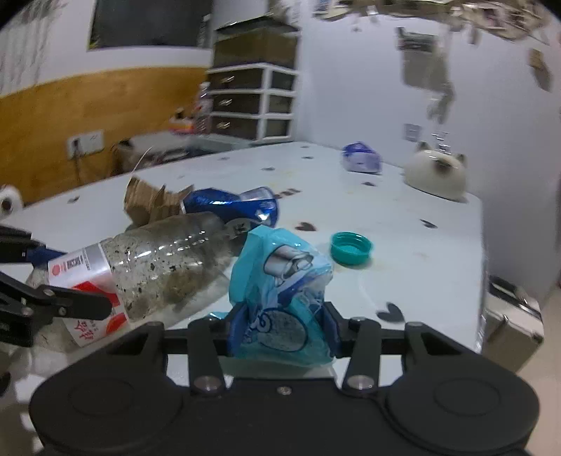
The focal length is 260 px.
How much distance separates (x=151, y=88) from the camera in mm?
925

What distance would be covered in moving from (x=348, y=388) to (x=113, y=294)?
16.0 cm

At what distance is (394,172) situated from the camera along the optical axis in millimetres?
708

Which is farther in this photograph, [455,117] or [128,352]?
[455,117]

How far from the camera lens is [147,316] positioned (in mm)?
173

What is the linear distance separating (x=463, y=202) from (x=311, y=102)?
26.15 inches

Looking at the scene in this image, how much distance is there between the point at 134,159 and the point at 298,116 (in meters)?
0.66

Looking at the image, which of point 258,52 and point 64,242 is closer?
point 64,242

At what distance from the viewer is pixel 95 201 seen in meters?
0.38

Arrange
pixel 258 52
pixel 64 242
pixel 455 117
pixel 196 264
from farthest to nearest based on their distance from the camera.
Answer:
pixel 258 52, pixel 455 117, pixel 64 242, pixel 196 264

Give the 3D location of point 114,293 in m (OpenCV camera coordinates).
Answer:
(-0.116, 0.033, 0.147)

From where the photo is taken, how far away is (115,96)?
811mm

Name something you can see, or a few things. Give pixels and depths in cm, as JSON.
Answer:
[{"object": "crumpled teal plastic wrapper", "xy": [281, 299], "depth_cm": 12.3}, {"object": "teal bottle cap", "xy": [351, 249], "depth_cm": 30.3}]

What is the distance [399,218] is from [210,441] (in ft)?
1.43

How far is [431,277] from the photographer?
27.4 cm

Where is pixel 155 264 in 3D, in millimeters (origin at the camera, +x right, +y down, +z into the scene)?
(-96, 15, 174)

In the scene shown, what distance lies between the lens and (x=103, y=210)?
355 millimetres

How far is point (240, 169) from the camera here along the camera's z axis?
22.79 inches
